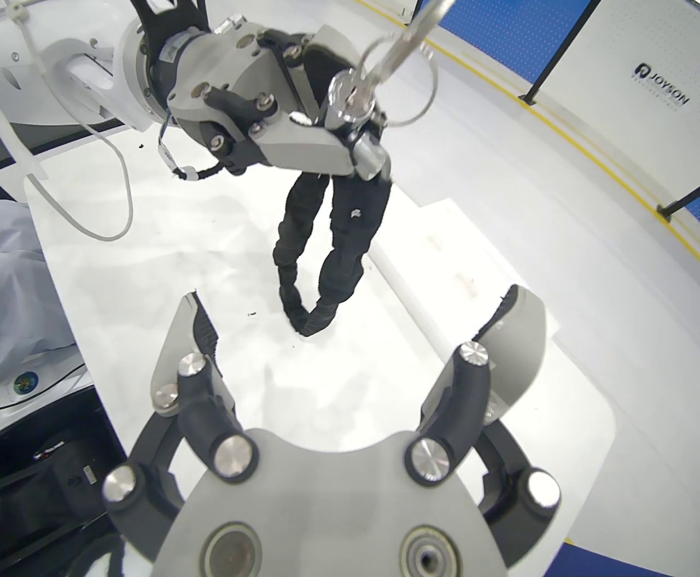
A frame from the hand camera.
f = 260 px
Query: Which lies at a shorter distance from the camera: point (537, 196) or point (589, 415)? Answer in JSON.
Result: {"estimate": "point (589, 415)"}
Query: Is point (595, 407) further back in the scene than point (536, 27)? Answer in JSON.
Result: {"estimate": false}
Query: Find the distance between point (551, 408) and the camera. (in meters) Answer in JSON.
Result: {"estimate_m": 0.395}
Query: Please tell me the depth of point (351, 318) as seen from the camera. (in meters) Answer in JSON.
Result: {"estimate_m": 0.411}
